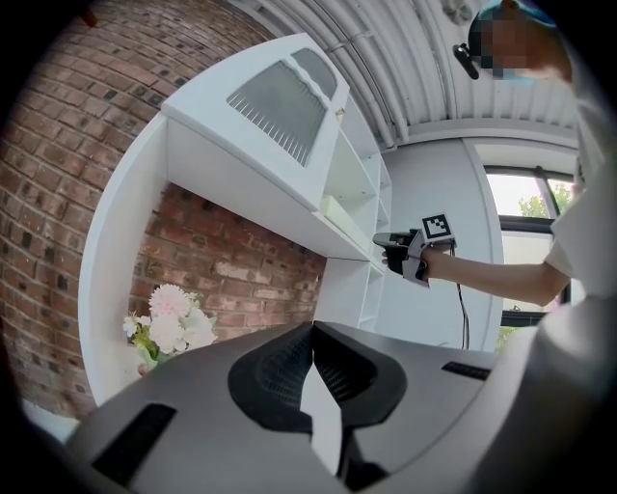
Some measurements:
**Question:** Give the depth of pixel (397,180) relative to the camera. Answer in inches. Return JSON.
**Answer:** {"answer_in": 47.4}

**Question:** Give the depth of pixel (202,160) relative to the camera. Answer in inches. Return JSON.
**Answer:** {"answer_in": 7.3}

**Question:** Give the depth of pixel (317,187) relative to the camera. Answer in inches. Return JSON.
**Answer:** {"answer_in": 11.1}

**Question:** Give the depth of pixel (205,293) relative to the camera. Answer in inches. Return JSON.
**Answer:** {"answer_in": 15.5}

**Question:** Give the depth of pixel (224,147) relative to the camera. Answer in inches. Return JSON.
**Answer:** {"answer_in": 6.1}

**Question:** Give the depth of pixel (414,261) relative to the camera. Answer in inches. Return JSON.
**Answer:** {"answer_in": 10.7}

